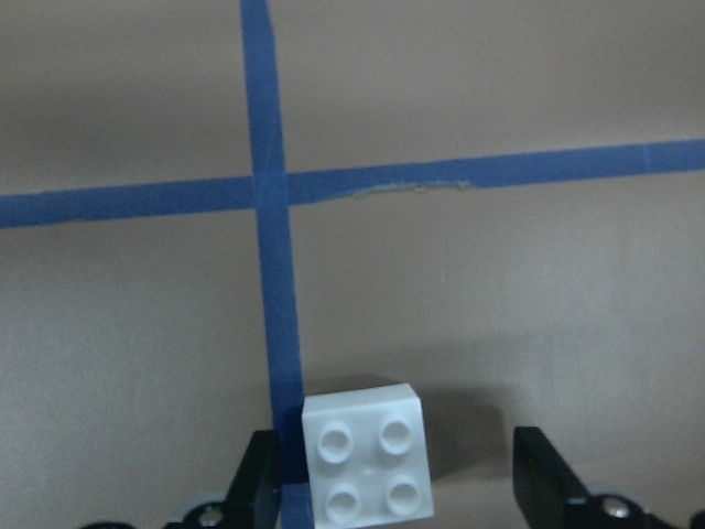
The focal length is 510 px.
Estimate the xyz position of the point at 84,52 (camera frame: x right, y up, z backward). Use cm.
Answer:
(-8.7, 6.7, -16.1)

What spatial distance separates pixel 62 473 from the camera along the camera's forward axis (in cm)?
15.9

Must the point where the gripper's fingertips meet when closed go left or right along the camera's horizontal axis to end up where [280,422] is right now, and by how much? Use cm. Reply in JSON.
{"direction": "left", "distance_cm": 3.6}

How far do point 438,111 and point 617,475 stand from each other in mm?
134

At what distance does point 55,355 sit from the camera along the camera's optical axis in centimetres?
15.9

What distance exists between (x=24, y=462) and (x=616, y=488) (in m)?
0.186

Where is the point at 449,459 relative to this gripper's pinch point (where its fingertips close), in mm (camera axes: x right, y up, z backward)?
(18, -4, -4)

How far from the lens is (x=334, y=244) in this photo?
0.538 feet

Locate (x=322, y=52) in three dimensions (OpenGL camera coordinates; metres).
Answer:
(-0.011, 0.069, -0.166)

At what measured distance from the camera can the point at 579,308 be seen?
0.167 metres

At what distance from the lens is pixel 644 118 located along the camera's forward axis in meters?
0.170

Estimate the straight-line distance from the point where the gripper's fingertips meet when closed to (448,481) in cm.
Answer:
2.2

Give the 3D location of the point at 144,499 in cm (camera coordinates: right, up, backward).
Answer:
(-6.7, -7.5, -16.1)

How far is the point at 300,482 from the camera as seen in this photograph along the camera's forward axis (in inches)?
6.24

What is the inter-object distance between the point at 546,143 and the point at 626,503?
10.9 cm

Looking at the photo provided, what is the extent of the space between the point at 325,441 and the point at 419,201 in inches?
3.12

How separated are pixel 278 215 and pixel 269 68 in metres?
0.048

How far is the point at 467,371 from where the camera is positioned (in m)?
0.166

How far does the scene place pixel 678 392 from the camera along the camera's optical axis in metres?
0.169

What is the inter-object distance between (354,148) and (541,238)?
68mm

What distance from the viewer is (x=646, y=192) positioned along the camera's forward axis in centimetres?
16.9
